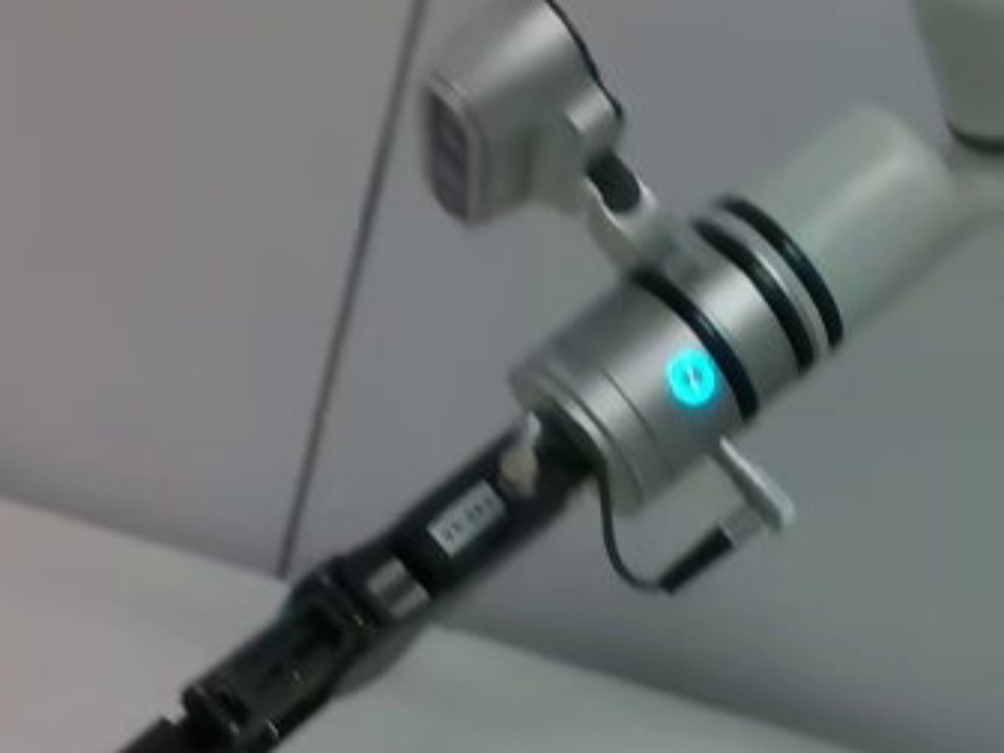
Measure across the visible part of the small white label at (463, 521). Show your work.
Physical size ≈ 2.2 cm
Opposite edges: (440, 543), (496, 493)
Size in the image = √((496 - 440)² + (543 - 493)²) = 75 px
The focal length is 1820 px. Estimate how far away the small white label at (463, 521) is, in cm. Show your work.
Depth = focal length × physical size / size in the image = 1820 × 2.2 / 75 = 53.4 cm
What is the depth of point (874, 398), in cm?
81.5
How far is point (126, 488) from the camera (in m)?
0.843
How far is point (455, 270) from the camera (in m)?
0.812
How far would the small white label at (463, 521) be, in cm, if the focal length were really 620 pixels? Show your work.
Depth = focal length × physical size / size in the image = 620 × 2.2 / 75 = 18.2 cm
